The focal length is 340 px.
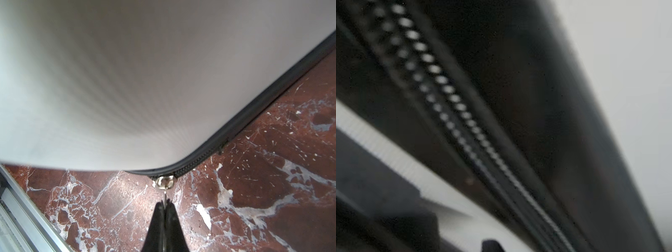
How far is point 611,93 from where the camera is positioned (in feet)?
0.188

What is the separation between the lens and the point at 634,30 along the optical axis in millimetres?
49

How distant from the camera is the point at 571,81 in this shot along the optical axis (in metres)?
0.052

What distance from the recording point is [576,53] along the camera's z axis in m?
0.051

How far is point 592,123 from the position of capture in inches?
2.32

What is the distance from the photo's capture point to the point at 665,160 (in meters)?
0.071
